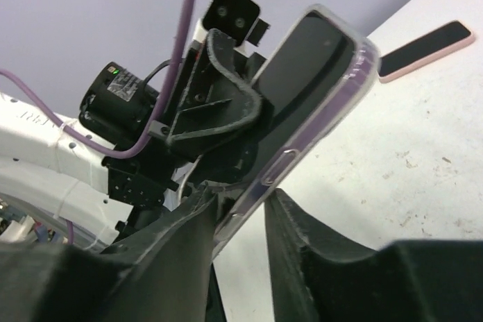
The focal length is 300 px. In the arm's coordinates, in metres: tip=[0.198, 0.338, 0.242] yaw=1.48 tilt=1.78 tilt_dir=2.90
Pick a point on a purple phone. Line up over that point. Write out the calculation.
Purple phone: at (316, 77)
Spot straight below the gripper: (239, 191)
Offset right in the picture ≈ 0.058 m
Offset up in the picture ≈ 0.005 m
Picture right, in the arm's axes = (cos(yaw), sin(yaw)) = (cos(1.48), sin(1.48)) = (0.091, 0.996)
Picture up, in the arm's axes = (-sin(yaw), cos(yaw)) = (-0.996, 0.091)
Move = offset right × picture right + offset up × picture up = 0.058 × (0.091, 0.996) + 0.005 × (-0.996, 0.091) = (0.000, 0.058) m
New position = tip + move = (0.198, 0.338) + (0.000, 0.058) = (0.198, 0.396) m
Length of the move = √(0.000² + 0.058²) = 0.058 m
Lined up before the move (within 0.02 m)? 0.058 ≥ 0.02, so no
